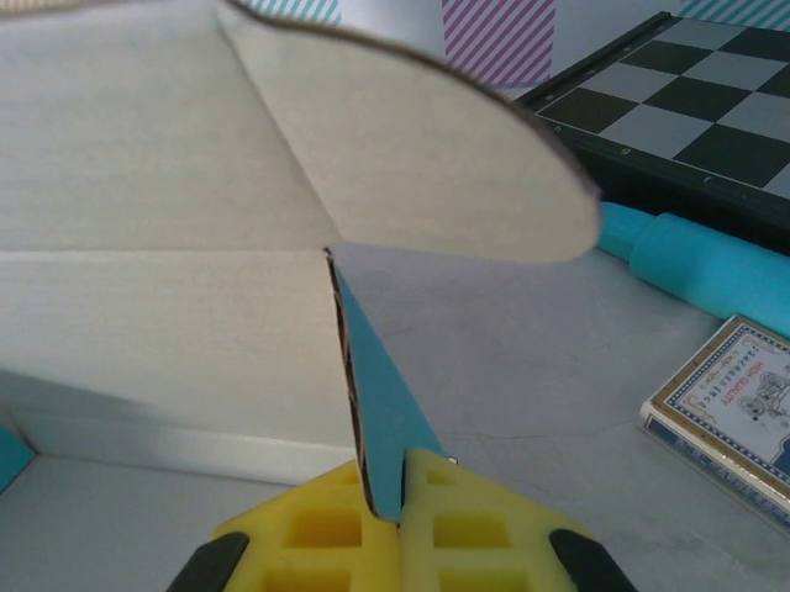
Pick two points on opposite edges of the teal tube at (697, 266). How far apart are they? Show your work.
Physical size ≈ 3.1 cm
Opposite edges: (686, 299), (711, 230)
Apparent size = √((711 - 686)² + (299 - 230)²) = 73 px
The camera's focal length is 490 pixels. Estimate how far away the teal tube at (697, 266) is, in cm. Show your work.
Depth = focal length · physical size / apparent size = 490 · 3.1 / 73 = 20.8 cm
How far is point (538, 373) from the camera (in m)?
0.209
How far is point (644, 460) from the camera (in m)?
0.177
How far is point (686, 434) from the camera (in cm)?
16.4
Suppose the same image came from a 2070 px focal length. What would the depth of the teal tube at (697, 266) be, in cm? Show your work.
Depth = focal length · physical size / apparent size = 2070 · 3.1 / 73 = 87.9 cm
